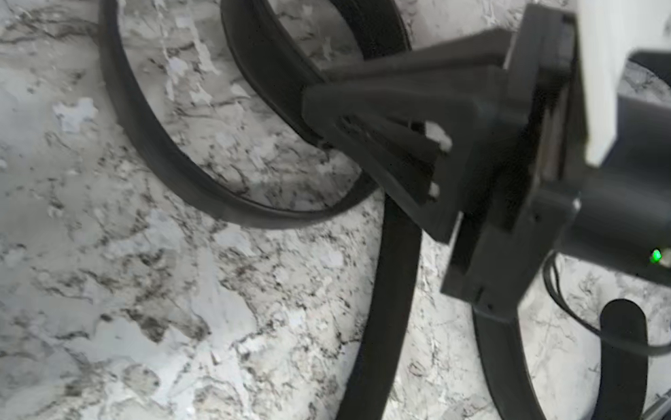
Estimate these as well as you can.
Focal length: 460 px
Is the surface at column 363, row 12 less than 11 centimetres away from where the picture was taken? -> No
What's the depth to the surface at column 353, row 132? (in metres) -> ~0.183 metres
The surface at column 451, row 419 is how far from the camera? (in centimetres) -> ~27.2 centimetres
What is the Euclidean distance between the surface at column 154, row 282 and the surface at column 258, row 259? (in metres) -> ~0.049 metres
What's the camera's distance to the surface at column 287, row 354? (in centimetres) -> ~22.2 centimetres
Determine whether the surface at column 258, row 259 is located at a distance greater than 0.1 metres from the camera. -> Yes
